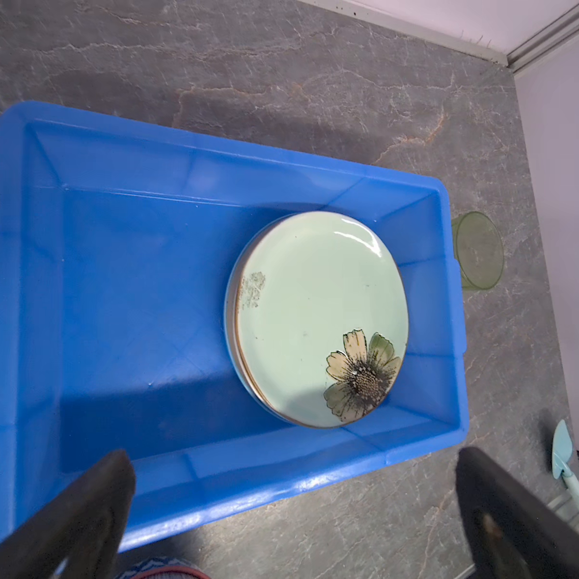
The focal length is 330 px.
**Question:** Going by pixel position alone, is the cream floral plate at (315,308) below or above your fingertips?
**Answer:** above

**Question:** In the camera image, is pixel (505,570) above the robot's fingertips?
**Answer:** no

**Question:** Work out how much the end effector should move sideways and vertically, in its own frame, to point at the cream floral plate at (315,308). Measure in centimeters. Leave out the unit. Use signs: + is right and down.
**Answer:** (3.3, 8.1)

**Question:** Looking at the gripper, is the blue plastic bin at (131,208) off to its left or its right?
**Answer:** left

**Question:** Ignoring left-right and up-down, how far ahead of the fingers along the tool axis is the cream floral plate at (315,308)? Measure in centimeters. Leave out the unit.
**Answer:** 22.5

